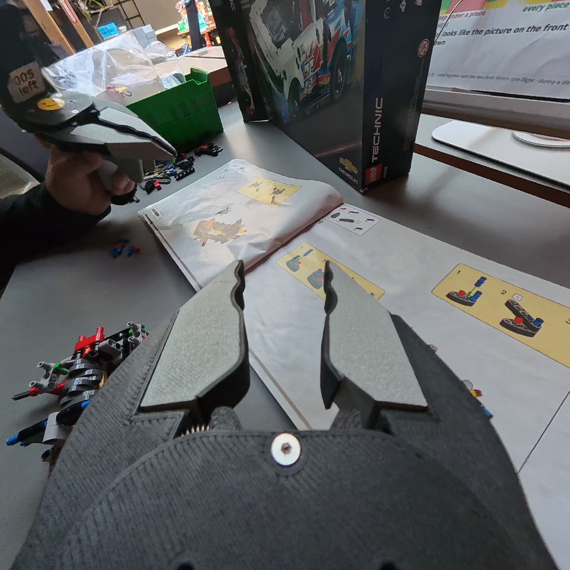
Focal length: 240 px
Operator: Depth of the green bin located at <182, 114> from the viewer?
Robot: Looks like 0.502 m.
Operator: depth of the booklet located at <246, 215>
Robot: 0.301 m, roughly.
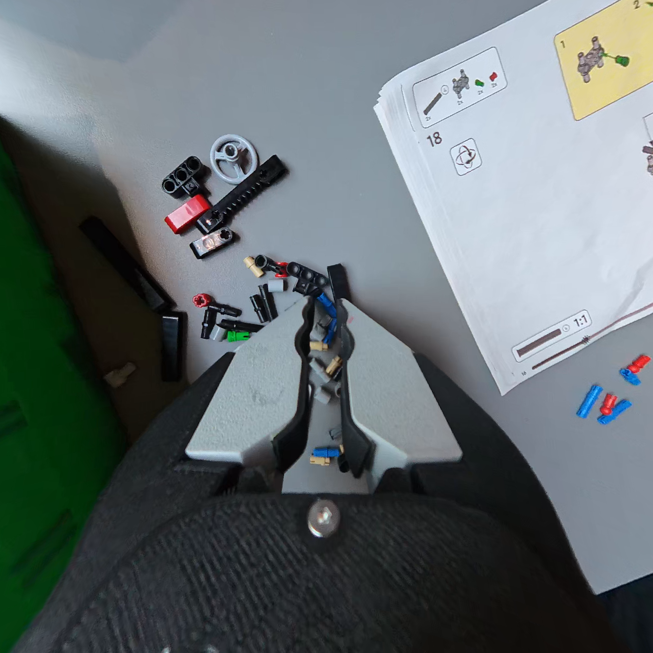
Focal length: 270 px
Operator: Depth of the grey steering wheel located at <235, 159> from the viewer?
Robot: Looks like 0.135 m.
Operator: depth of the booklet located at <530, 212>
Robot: 0.165 m, roughly.
